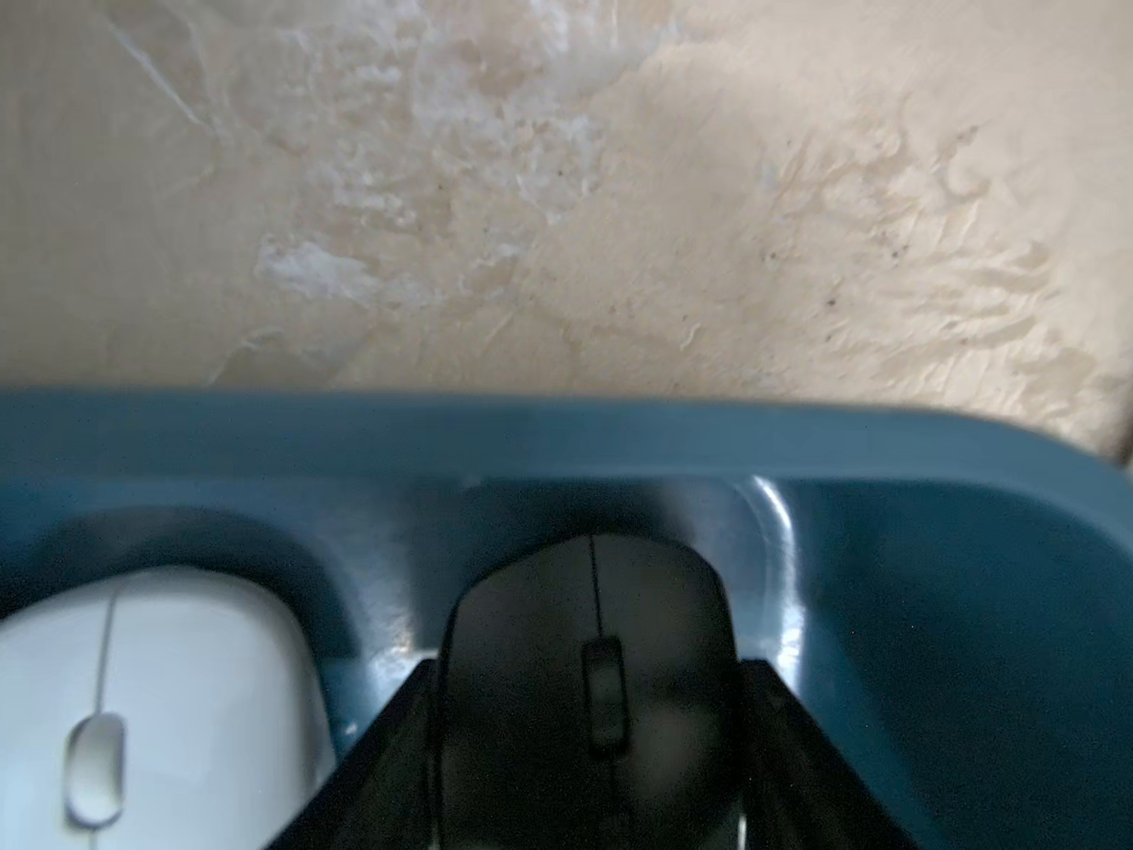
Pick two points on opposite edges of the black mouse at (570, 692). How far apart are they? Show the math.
Real size ≈ 5.1 cm
Endpoints: (437, 692), (736, 692)
Apparent size = 736 - 437 = 299 px
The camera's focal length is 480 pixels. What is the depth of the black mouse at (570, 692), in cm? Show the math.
Depth = focal length · real size / apparent size = 480 · 5.1 / 299 = 8.2 cm
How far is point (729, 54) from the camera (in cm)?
8.7
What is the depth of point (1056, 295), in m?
0.107
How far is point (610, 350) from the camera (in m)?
0.095
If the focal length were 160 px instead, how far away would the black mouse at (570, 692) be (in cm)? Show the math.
Depth = focal length · real size / apparent size = 160 · 5.1 / 299 = 2.7 cm
